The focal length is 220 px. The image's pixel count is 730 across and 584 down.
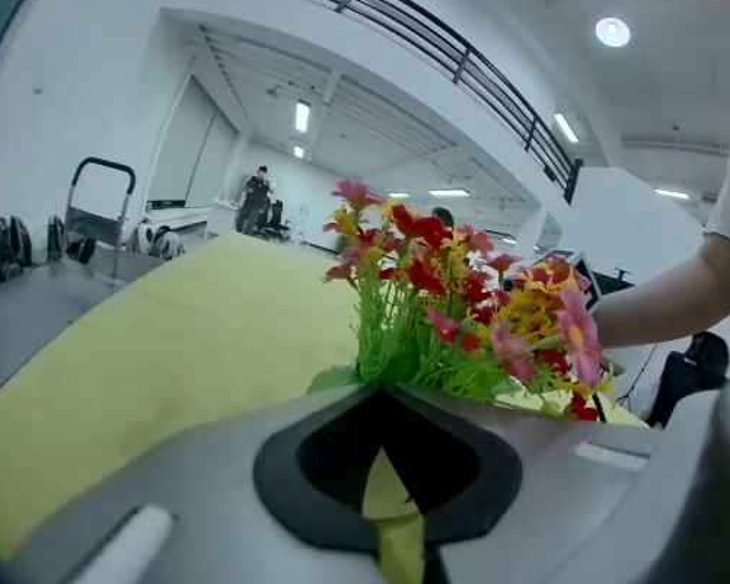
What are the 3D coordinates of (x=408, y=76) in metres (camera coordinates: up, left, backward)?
(2.157, -0.404, -1.602)

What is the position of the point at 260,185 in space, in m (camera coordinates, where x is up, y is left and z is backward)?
(2.041, 2.072, -3.824)

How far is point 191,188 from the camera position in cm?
373.6

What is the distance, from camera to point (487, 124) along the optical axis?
1.994 meters

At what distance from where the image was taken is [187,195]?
367.5cm

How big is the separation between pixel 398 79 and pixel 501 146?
1.558 meters

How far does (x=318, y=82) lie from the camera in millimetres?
2219

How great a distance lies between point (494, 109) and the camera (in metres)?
2.117

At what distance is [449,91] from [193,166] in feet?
15.388

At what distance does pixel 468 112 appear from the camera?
1893 millimetres

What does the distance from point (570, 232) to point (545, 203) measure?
0.878 meters

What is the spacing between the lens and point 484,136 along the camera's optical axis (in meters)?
2.057

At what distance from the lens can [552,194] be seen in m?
2.706

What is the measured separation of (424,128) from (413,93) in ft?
3.349

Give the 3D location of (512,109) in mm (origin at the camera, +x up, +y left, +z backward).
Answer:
(2592, -2073, -2151)

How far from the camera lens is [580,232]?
275.9cm

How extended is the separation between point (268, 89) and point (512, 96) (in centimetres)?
342.3
